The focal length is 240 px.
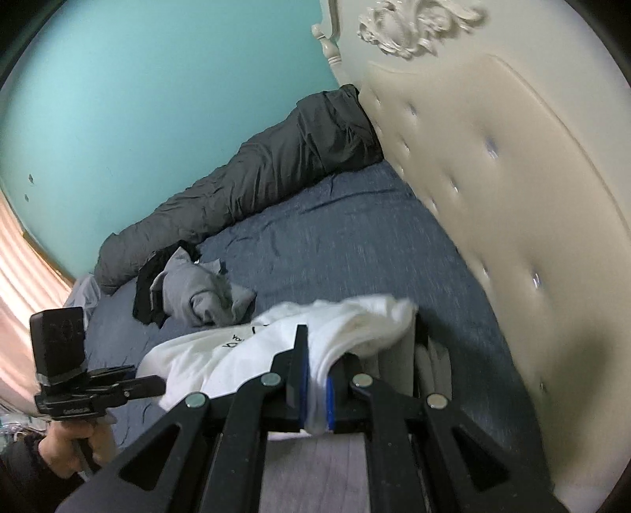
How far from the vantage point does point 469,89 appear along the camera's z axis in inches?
6.22

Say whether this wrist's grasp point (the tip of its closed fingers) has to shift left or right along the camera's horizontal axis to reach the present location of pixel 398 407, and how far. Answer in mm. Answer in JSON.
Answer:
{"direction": "right", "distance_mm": 26}

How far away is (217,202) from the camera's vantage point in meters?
0.887

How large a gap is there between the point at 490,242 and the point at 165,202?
4.480ft

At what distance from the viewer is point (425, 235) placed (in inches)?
17.56

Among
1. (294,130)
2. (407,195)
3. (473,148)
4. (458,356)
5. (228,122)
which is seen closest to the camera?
(473,148)

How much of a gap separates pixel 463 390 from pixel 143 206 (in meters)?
1.581

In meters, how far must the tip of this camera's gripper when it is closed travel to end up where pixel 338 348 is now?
0.028

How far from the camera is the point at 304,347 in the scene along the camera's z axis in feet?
0.348

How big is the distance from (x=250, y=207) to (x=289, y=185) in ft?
0.572

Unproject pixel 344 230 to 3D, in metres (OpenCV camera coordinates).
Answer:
(0.074, -0.103, 0.596)

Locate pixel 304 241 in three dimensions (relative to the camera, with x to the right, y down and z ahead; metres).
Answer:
(-0.029, -0.082, 0.661)

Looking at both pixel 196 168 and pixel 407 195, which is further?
pixel 196 168

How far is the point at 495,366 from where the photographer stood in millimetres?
242

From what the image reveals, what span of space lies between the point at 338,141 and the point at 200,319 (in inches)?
25.75

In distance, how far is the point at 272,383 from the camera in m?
0.081

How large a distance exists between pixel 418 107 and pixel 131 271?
1.440 m

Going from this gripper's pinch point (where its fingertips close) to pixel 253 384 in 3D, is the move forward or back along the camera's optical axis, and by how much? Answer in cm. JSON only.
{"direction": "back", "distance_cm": 5.0}

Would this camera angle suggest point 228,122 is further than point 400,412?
Yes

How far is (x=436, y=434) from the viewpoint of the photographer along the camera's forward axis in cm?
5.4

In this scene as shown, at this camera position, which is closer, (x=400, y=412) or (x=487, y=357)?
(x=400, y=412)

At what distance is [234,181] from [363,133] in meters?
0.518

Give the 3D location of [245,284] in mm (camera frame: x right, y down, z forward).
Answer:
(-197, 36, 664)

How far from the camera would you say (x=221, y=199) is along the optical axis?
88.1 cm

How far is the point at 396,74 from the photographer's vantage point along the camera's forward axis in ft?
0.957

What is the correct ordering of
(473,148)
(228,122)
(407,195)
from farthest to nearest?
(228,122) → (407,195) → (473,148)

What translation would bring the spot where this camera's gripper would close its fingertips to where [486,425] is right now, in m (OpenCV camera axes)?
(0.216, 0.158, 0.073)
